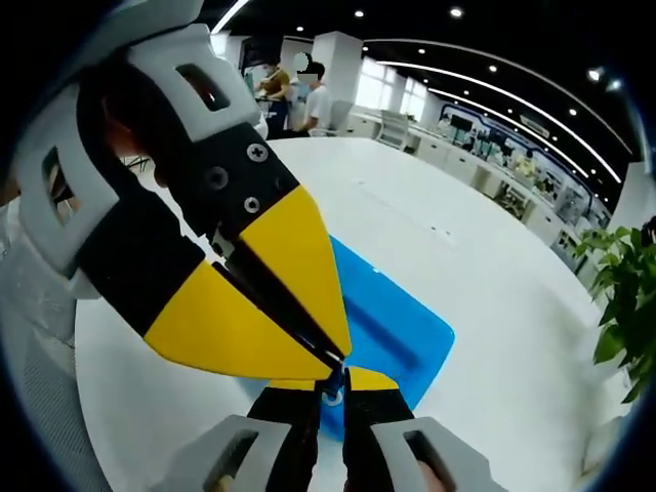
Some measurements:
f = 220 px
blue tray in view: Yes
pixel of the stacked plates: No stacked plates visible
